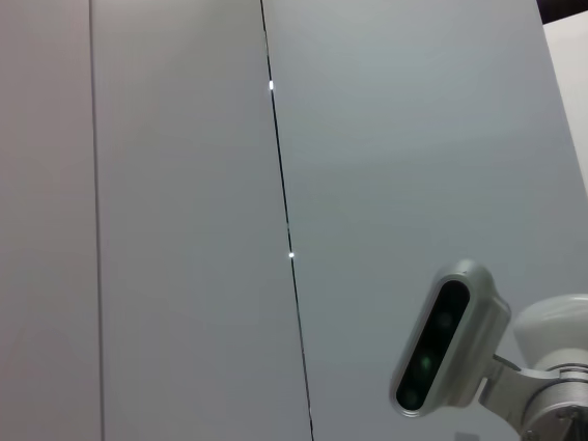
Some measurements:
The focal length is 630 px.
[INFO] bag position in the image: not found
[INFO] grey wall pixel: x=169, y=230
